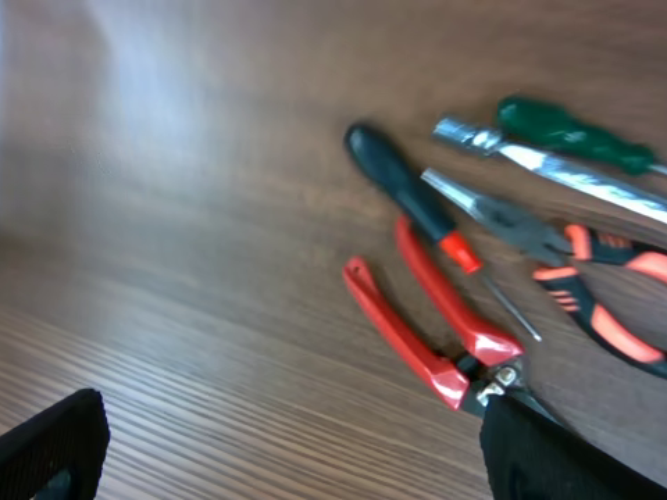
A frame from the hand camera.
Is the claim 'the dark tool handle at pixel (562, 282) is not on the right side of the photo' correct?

no

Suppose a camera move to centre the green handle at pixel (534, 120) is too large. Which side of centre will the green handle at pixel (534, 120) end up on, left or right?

left

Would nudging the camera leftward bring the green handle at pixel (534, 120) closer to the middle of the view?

no

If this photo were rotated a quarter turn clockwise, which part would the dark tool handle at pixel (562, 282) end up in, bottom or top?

bottom

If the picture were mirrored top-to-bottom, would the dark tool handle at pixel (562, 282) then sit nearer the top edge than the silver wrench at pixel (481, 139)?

yes

